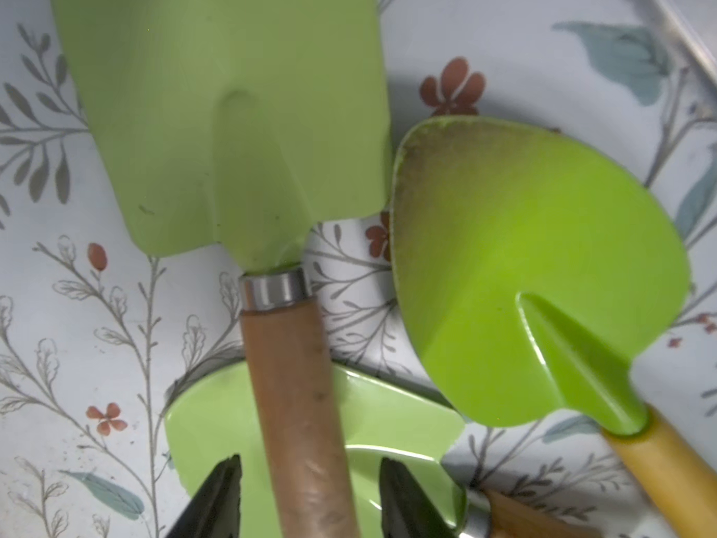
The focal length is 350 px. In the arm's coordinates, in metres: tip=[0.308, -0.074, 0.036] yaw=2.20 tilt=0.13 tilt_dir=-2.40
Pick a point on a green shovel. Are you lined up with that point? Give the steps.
Green shovel: at (229, 110)
Where the gripper would land: (316, 472)
Gap right in the image ≈ -0.022 m
Gap up in the image ≈ 0.087 m
Image right, in the arm's axes = (cos(yaw), sin(yaw)) = (cos(2.20), sin(2.20)) = (-0.589, 0.808)
Image up, in the arm's axes = (-sin(yaw), cos(yaw)) = (-0.808, -0.589)
Move = gap right × image right + gap up × image up = -0.022 × (-0.589, 0.808) + 0.087 × (-0.808, -0.589) = (-0.057, -0.069) m
New position = tip + move = (0.308, -0.074) + (-0.057, -0.069) = (0.251, -0.143) m
Length of the move = √((-0.057)² + (-0.069)²) = 0.089 m
Lined up (within 0.02 m)? 0.089 ≥ 0.02, so no
